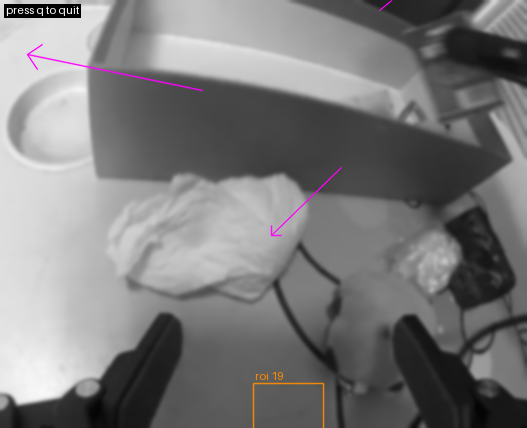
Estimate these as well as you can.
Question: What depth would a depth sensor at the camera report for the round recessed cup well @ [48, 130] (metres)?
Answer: 0.166 m

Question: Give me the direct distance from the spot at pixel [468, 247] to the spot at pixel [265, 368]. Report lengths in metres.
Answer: 0.138 m

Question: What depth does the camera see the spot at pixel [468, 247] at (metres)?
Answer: 0.176 m

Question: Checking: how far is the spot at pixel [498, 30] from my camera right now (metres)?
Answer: 0.691 m

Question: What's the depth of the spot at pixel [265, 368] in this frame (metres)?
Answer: 0.134 m

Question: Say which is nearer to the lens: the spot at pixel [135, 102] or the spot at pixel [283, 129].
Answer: the spot at pixel [135, 102]

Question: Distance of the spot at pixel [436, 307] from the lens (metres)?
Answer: 0.181 m

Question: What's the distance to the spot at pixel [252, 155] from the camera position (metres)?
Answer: 0.152 m

